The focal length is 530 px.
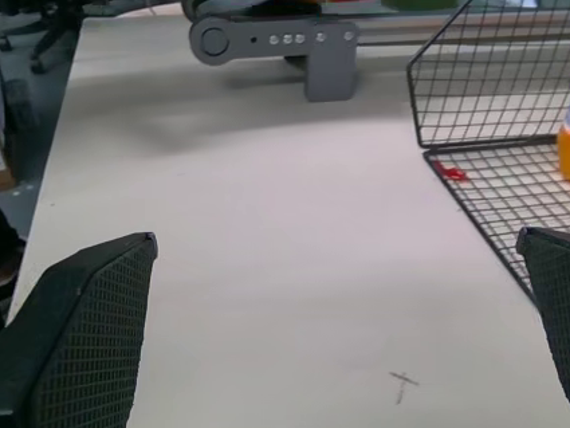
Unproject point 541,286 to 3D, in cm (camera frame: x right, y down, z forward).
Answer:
(4.6, 1.3, 9.3)

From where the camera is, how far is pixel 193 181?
0.365m

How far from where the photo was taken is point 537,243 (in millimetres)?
94

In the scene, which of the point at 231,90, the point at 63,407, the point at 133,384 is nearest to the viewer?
the point at 63,407

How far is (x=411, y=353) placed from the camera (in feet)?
0.832

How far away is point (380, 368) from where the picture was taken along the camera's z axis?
0.247 m

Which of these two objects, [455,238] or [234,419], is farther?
[455,238]

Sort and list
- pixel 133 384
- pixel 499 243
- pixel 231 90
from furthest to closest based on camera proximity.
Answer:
1. pixel 231 90
2. pixel 499 243
3. pixel 133 384

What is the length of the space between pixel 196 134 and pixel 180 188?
7.2 centimetres

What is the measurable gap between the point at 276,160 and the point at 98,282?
1.048 feet

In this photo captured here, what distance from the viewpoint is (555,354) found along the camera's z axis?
88 mm

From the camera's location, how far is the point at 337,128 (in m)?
0.428

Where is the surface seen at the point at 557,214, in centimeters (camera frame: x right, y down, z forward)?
(18.0, 0.0, 34.5)

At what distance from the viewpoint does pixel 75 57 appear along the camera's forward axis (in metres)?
0.541

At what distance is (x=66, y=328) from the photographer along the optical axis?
0.064m

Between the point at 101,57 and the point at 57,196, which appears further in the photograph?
the point at 101,57

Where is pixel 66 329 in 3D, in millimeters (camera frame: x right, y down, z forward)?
(-27, 14, 64)

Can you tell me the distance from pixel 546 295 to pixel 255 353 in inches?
7.04

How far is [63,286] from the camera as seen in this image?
0.071 meters

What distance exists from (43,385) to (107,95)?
446 millimetres

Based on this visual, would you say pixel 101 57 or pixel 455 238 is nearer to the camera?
pixel 455 238

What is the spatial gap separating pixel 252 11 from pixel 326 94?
92mm

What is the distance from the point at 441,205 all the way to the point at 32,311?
1.031 ft
